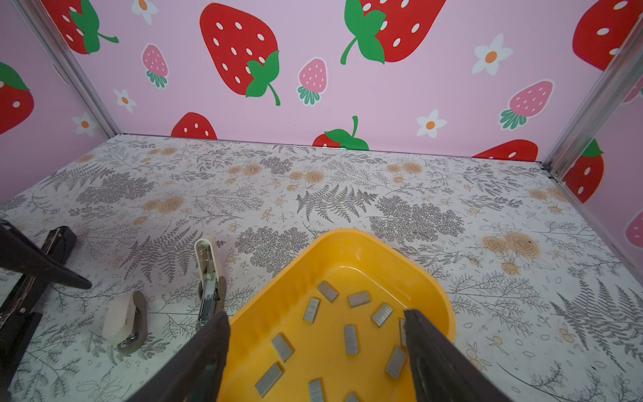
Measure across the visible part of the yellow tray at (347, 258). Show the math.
Actual size ≈ 21.3 cm
Opposite edges: (234, 315), (454, 315)
Size in pixels = 454 - 234 = 220 px
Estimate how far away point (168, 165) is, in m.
0.547
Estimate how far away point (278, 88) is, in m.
0.543
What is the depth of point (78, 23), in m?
0.542
